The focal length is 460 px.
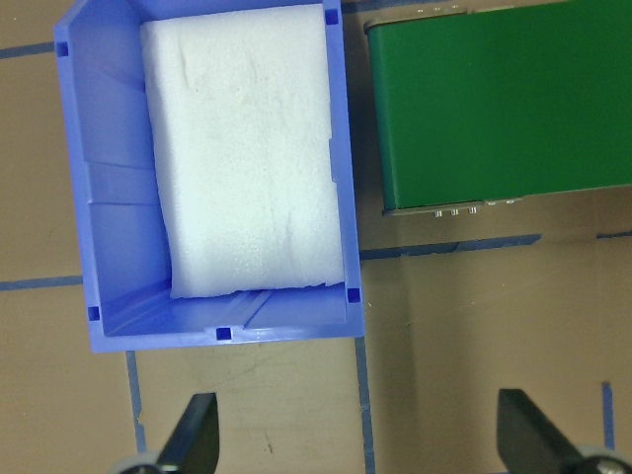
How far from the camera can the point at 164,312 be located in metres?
0.391

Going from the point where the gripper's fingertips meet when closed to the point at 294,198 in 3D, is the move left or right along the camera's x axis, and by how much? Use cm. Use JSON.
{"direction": "left", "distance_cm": 3.4}

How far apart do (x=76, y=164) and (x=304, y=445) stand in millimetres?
341

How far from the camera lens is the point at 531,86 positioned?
14.24 inches

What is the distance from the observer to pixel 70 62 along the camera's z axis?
32.0 centimetres

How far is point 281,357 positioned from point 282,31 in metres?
0.312

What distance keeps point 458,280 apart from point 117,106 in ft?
1.131

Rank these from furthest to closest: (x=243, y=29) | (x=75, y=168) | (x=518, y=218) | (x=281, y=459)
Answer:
(x=281, y=459), (x=518, y=218), (x=243, y=29), (x=75, y=168)

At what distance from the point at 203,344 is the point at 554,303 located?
332 mm

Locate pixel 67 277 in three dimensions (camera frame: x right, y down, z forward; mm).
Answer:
(-260, 41, 475)

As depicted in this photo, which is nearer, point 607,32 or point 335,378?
point 607,32

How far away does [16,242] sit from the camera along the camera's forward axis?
47.5cm

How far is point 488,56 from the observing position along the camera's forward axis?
0.362m

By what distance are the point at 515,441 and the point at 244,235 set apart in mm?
323

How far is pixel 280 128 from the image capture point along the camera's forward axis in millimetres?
415

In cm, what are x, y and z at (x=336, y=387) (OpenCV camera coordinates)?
(1.8, 15.1, 46.4)

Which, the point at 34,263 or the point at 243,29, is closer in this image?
the point at 243,29

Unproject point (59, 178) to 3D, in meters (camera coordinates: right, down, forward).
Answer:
(-0.264, -0.062, 0.467)

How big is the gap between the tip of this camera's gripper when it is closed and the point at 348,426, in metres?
0.334

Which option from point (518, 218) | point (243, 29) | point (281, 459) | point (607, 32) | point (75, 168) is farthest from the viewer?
point (281, 459)

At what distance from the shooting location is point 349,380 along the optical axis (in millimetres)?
462

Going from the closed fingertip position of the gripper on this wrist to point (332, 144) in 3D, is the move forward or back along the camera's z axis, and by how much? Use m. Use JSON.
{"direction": "forward", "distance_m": 0.149}

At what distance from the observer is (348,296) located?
1.037ft

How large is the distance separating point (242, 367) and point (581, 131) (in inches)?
14.72

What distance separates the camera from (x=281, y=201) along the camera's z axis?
1.375 feet

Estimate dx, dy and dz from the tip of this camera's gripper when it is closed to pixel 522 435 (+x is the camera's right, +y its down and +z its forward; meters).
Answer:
(0.044, -0.003, -0.033)

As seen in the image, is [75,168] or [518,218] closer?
[75,168]
